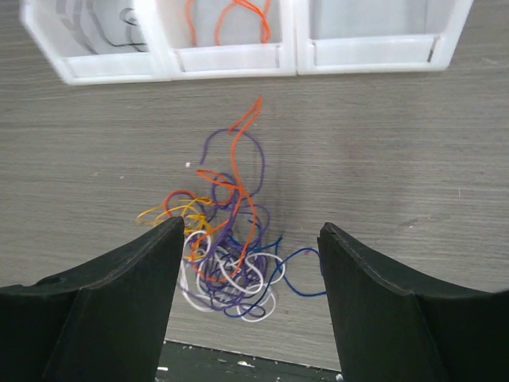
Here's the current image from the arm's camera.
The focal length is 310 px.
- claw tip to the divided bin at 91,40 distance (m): 0.321
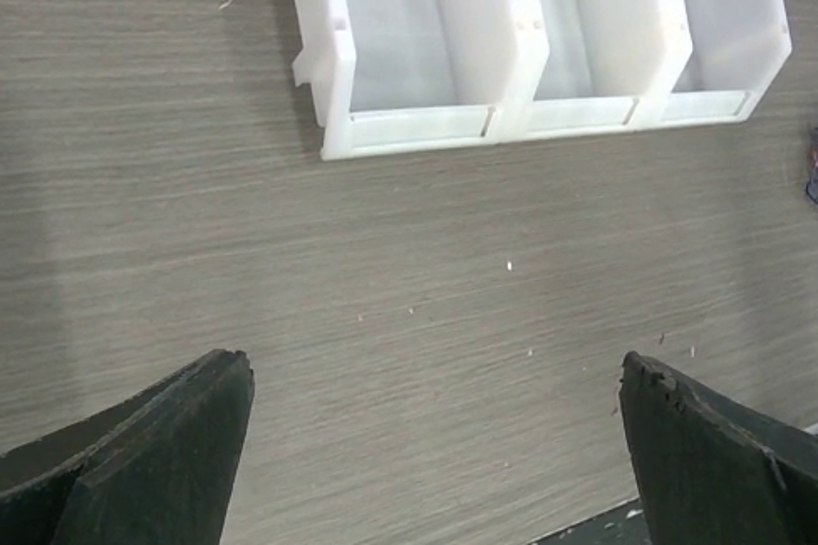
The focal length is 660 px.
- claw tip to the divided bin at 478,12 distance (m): 0.312
